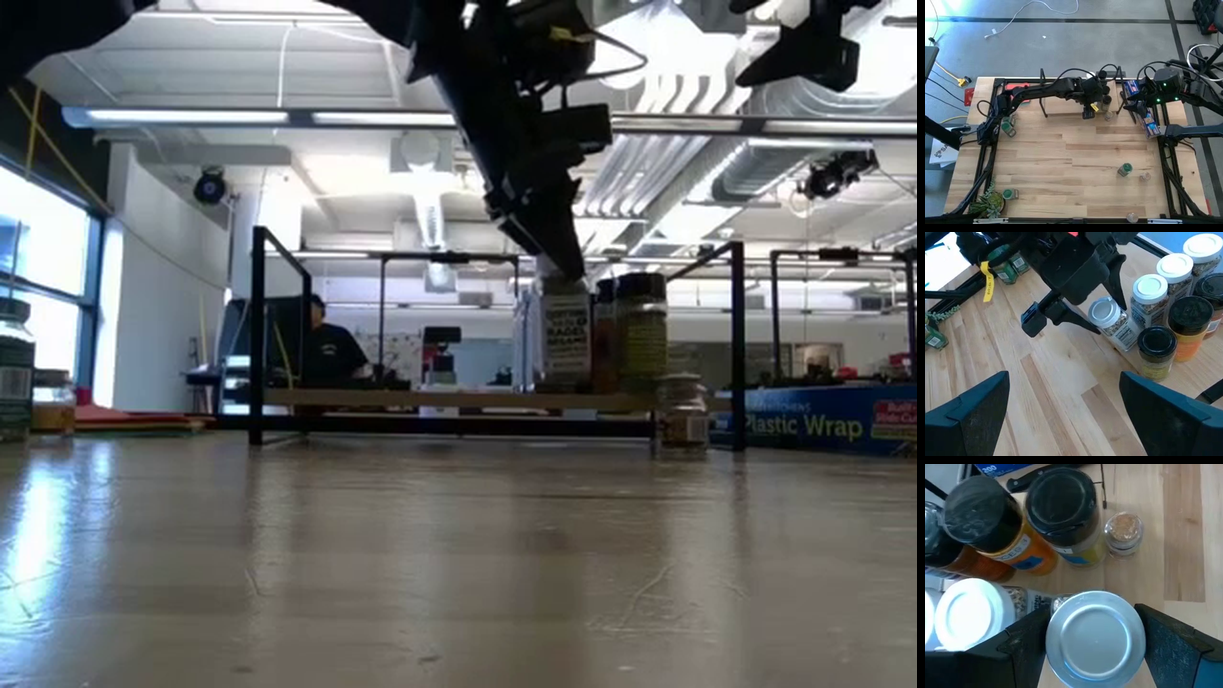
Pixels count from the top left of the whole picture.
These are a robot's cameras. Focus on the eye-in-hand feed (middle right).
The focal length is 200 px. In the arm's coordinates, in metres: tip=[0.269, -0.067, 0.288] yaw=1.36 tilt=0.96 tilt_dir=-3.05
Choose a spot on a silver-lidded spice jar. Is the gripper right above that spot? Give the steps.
Silver-lidded spice jar: pixel (1108, 319)
Where the gripper would land: (1121, 436)
Gap right in the picture ~ 0.021 m (measured in the arm's xy plane; from this camera angle, the point appears left of the landing spot)
Gap up in the picture ~ 0.130 m
Picture right, in the arm's axes = (cos(yaw), sin(yaw)) = (cos(1.36), sin(1.36)) = (0.209, 0.978)
Picture up, in the arm's axes = (-sin(yaw), cos(yaw)) = (-0.978, 0.209)
Move = gap right * picture right + gap up * picture up = 0.021 * (0.209, 0.978) + 0.130 * (-0.978, 0.209) = (-0.123, 0.048) m
Goal = tip + move = (0.269, -0.067) + (-0.123, 0.048) = (0.146, -0.019) m
Length of the move = sqrt((-0.123)**2 + 0.048**2) = 0.132 m
Lined up (within 0.02 m)? 0.132 >= 0.02, so no
